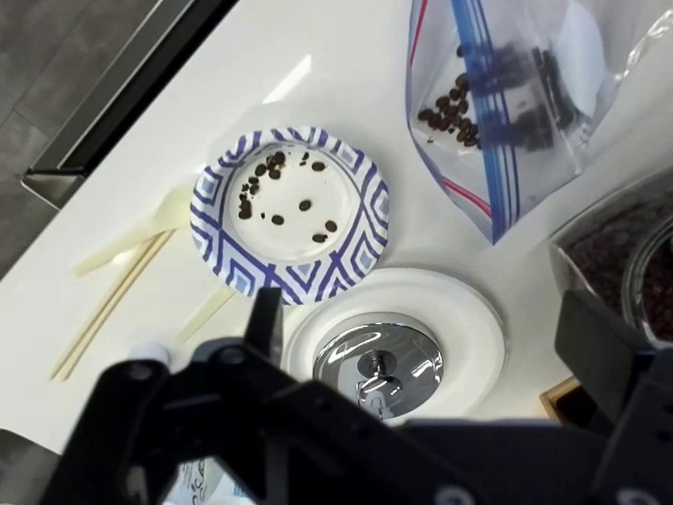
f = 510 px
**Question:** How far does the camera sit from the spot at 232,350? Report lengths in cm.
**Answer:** 11.5

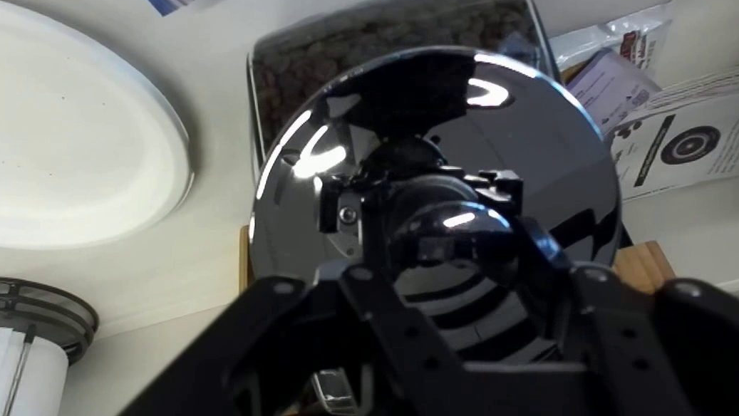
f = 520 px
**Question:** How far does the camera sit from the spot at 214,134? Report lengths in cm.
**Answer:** 35.6

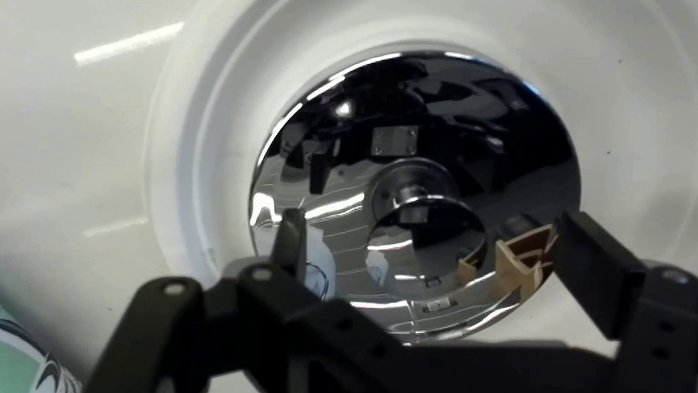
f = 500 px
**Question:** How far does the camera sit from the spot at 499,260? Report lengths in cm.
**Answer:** 20.6

